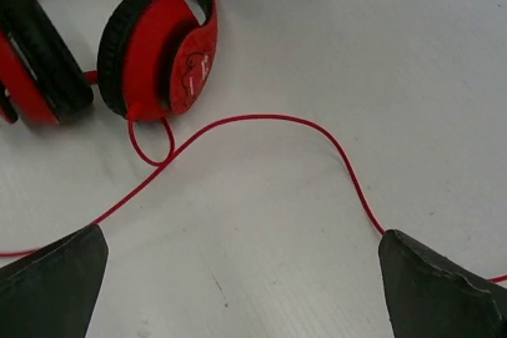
Left/right offset of the headphones with respect to the end effector?
(A) left 6 cm
(B) right 6 cm
-> (A) left 6 cm
Give me the range from the camera to the headphones.
(A) 31 cm
(B) 58 cm
(C) 110 cm
-> (A) 31 cm
